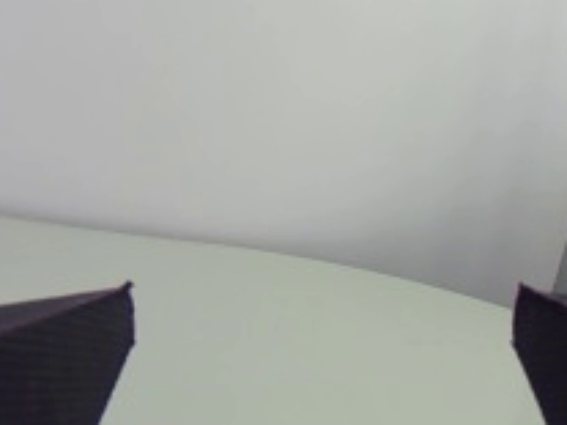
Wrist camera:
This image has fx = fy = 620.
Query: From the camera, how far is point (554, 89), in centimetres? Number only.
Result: 89.0
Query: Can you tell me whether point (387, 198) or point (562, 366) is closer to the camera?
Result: point (562, 366)
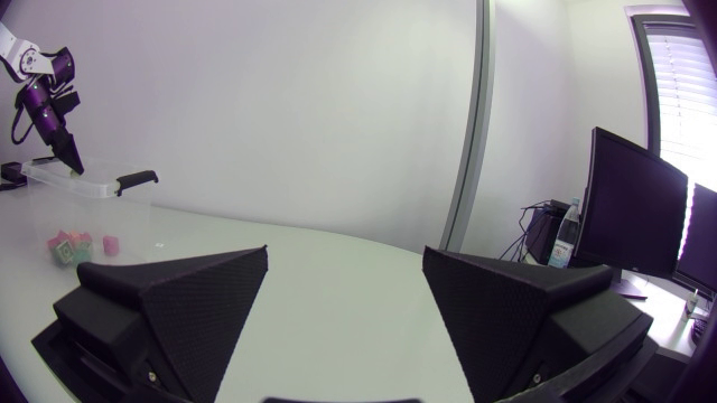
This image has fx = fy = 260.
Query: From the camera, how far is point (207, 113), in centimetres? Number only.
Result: 67.2
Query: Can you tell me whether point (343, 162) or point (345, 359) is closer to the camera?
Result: point (345, 359)
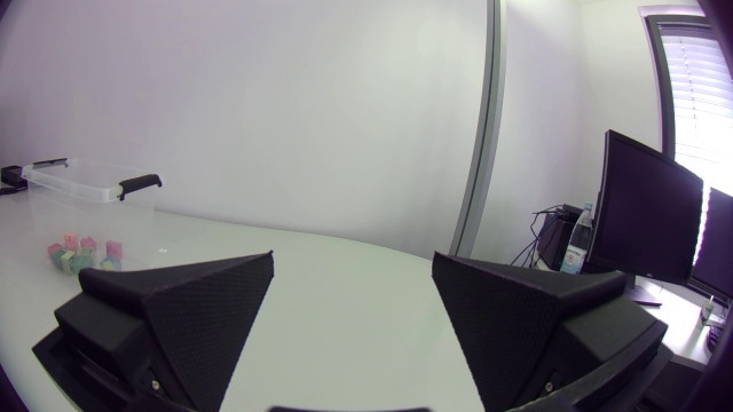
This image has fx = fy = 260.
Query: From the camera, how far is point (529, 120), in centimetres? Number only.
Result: 104.3
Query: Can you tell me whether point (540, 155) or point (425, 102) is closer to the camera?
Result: point (425, 102)
